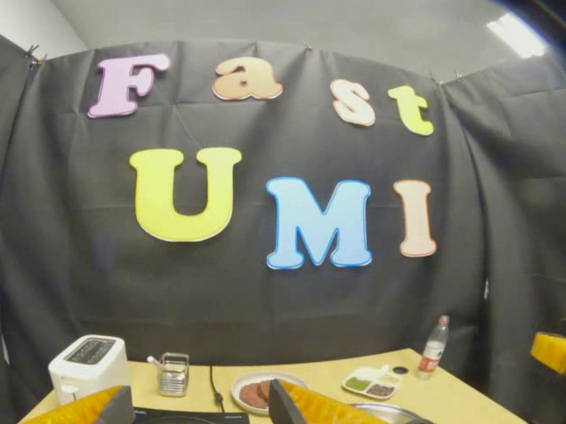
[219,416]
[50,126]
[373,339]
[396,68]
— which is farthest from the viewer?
[396,68]

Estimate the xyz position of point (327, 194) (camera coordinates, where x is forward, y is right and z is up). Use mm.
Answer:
(1008, 160, 74)

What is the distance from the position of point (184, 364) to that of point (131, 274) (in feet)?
1.216

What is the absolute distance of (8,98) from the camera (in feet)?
2.057

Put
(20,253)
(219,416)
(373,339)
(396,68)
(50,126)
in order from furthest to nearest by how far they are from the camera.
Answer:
(396,68), (373,339), (50,126), (20,253), (219,416)

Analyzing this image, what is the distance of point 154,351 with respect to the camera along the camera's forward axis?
2.529 ft

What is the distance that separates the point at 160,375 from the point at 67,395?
0.288 meters

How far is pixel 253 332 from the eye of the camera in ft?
2.876

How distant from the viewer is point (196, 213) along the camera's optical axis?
87.0cm

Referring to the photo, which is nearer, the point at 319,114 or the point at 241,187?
the point at 241,187

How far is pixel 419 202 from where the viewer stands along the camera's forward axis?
1.108 metres

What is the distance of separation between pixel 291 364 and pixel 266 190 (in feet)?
2.298

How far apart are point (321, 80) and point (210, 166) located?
66.7 cm

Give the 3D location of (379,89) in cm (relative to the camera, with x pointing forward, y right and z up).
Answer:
(118.6, 49.9, 66.2)

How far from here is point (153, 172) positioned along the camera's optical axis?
33.48 inches

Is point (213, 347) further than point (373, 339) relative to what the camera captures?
No

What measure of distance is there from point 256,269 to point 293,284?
14.0 cm

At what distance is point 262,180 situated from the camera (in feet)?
3.119

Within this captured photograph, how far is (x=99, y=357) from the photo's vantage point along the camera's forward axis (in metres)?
0.465

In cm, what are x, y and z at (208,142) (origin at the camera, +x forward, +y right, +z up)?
(92.1, -23.9, 27.4)

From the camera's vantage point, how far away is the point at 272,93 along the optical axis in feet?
3.364

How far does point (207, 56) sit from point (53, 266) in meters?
1.096

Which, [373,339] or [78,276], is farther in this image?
[373,339]
